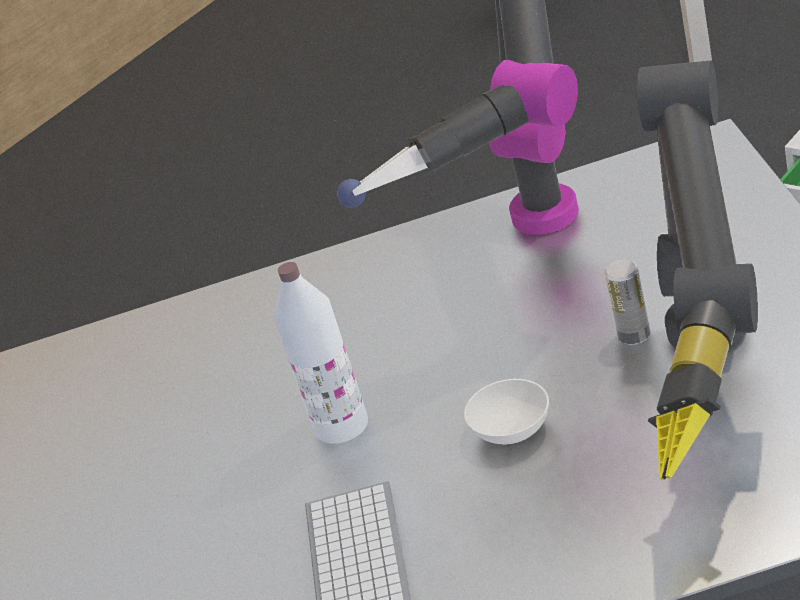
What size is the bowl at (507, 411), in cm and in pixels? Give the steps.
True span: about 12.6 cm
Edges: (464, 411), (547, 411)
Span in the image = 547 - 464 = 83 px
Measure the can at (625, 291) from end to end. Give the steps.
True span: about 13.9 cm
Edges: (619, 260), (635, 343)
Span in the image = sqrt((635 - 619)^2 + (343 - 260)^2) = 85 px
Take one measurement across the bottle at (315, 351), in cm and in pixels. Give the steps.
True span: about 8.5 cm
Edges: (289, 360), (342, 343)
Span in the image = sqrt((342 - 289)^2 + (360 - 343)^2) = 56 px
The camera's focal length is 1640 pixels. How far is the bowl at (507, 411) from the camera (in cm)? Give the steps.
Depth = focal length * true span / span in the image = 1640 * 12.6 / 83 = 249.0 cm
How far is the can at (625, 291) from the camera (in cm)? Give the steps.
Depth = focal length * true span / span in the image = 1640 * 13.9 / 85 = 268.2 cm
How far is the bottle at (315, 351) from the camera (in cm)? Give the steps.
Depth = focal length * true span / span in the image = 1640 * 8.5 / 56 = 248.9 cm
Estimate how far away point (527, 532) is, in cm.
229.9
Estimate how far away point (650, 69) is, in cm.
238.9
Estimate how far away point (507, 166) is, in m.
4.704
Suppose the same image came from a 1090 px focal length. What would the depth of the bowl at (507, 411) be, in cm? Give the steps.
Depth = focal length * true span / span in the image = 1090 * 12.6 / 83 = 165.5 cm
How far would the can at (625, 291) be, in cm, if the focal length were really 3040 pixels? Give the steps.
Depth = focal length * true span / span in the image = 3040 * 13.9 / 85 = 497.1 cm
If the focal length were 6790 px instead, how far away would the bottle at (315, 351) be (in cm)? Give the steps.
Depth = focal length * true span / span in the image = 6790 * 8.5 / 56 = 1030.6 cm
